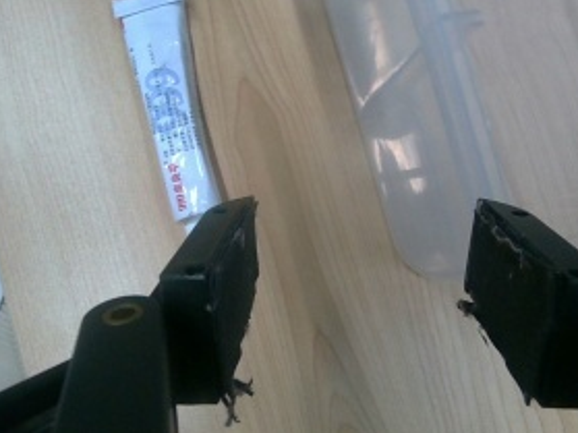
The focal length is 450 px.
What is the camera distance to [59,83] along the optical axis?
0.212m

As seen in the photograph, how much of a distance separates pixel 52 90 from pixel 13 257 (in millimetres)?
77

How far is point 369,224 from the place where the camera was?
0.736ft

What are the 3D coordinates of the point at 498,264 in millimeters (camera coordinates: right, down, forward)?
(41, 9, 86)

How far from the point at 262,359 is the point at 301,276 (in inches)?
1.69

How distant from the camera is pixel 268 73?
22.4 cm

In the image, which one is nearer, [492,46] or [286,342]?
[286,342]

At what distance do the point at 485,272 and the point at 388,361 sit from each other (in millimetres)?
143

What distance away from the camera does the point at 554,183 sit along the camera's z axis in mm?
239

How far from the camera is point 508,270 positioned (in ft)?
0.269

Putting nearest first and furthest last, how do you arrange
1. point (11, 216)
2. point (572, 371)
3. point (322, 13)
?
point (572, 371) < point (11, 216) < point (322, 13)

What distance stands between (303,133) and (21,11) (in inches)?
5.53

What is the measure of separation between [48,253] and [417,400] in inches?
7.36

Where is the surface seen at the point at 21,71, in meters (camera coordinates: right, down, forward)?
(-0.121, -0.066, 0.211)

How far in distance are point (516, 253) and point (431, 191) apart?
156mm

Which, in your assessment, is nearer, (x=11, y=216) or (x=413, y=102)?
(x=11, y=216)

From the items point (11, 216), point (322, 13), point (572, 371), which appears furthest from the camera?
point (322, 13)

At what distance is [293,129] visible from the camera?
0.223 meters

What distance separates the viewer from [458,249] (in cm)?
22.9

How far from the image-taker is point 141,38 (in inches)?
8.27

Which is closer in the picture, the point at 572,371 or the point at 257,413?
the point at 572,371

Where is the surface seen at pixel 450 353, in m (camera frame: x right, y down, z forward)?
(0.083, 0.070, 0.225)

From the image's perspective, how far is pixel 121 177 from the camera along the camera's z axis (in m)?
0.212
